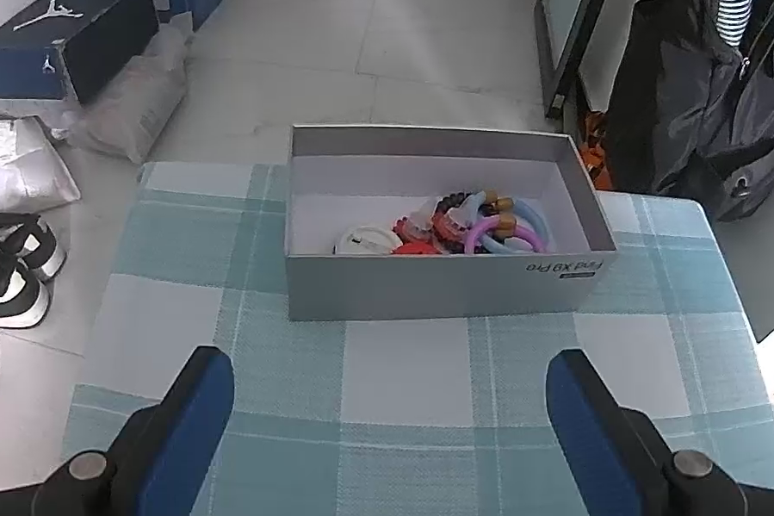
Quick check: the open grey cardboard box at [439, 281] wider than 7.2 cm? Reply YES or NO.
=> YES
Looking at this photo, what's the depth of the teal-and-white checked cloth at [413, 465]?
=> around 24.9 cm
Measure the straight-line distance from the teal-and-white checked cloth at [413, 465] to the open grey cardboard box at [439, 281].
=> around 9.7 cm
